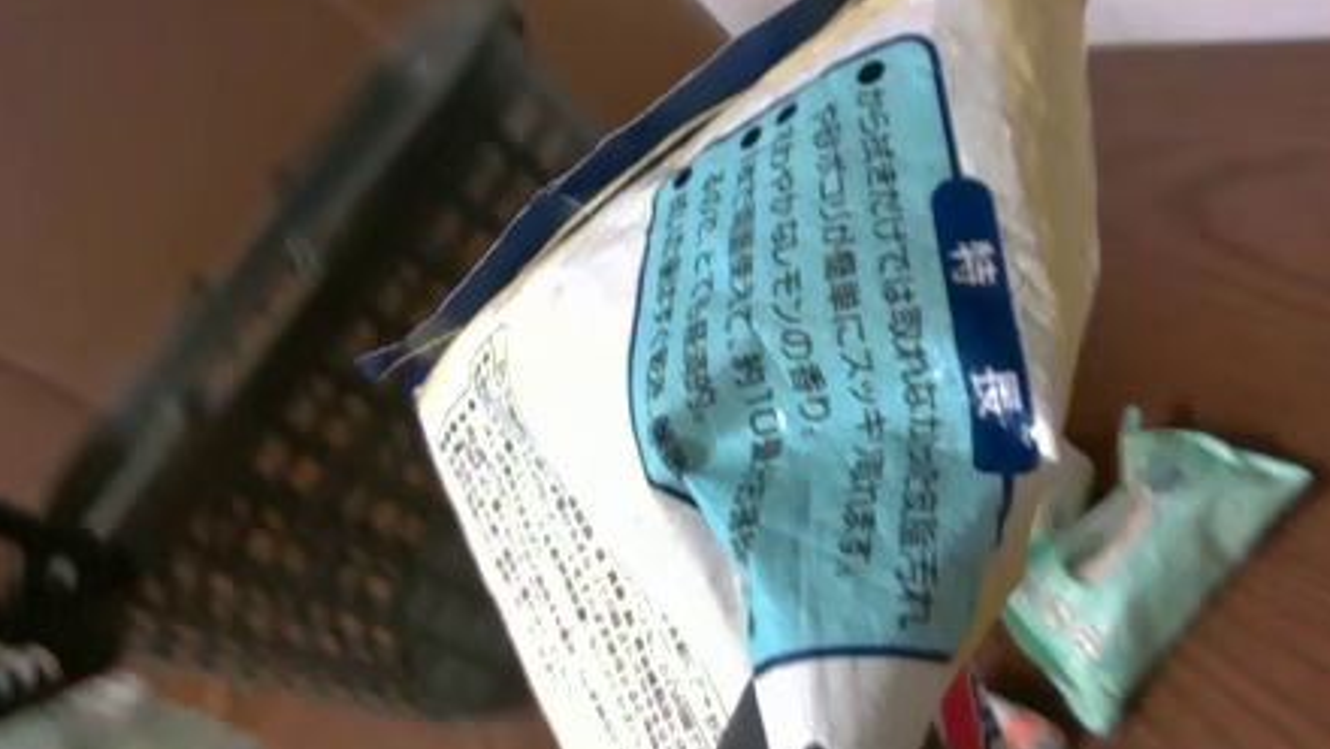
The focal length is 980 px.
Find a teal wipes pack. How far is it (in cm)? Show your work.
Position in the image: (1125, 578)
Edges: (1043, 665), (1223, 441)
Size in pixels = √((1223 - 1043)² + (665 - 441)²) = 287 px
True size ≈ 11.1 cm
Depth = focal length · true size / size in pixels = 980 · 11.1 / 287 = 37.9 cm
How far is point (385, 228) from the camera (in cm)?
47.4
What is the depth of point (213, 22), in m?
0.75
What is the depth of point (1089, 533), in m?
0.38
